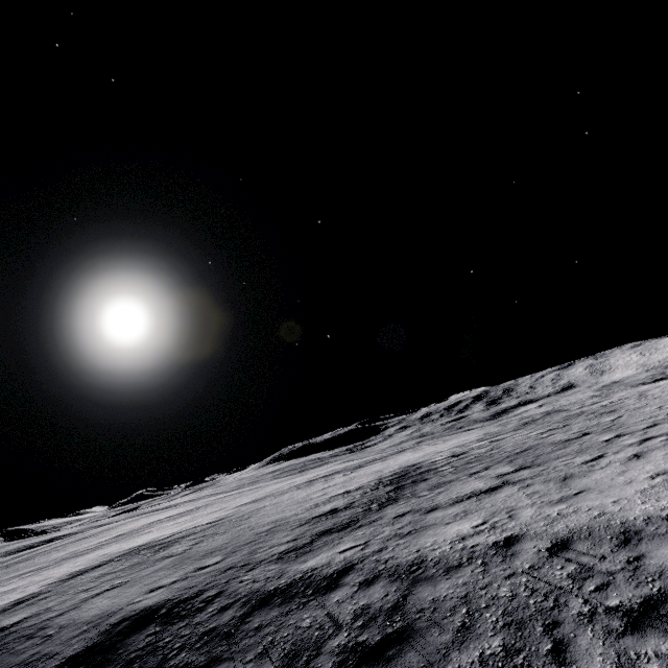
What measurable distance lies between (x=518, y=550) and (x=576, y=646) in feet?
7.85

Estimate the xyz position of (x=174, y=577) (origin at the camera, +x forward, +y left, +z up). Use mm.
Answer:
(12695, 6050, -9264)

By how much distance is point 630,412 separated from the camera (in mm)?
16531

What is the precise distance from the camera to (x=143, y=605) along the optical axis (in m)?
10.7

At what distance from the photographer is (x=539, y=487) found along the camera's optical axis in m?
9.84

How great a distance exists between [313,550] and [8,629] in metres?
12.5

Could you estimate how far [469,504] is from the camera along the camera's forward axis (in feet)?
34.1

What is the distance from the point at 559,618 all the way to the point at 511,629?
2.39ft

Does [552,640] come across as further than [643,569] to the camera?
No

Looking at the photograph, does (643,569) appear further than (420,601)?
No

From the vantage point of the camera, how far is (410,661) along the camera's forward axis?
5.29m

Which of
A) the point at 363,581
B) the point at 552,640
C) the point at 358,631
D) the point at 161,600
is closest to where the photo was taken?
the point at 552,640

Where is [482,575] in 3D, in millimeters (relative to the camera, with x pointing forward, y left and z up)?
(6551, -2917, -4739)

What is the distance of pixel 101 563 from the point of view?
20484 mm

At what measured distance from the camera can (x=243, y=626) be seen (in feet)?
25.6

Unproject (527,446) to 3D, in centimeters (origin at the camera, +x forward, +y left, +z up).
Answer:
(1608, -932, -540)

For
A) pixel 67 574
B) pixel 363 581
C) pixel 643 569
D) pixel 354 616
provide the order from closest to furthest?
pixel 643 569 → pixel 354 616 → pixel 363 581 → pixel 67 574

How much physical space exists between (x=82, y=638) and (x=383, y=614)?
32.3 ft

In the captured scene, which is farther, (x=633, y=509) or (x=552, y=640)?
(x=633, y=509)

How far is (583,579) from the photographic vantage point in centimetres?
557

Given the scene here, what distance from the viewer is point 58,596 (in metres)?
15.4

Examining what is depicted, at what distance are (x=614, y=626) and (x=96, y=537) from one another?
56.3 meters

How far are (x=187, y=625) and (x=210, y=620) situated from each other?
720 millimetres
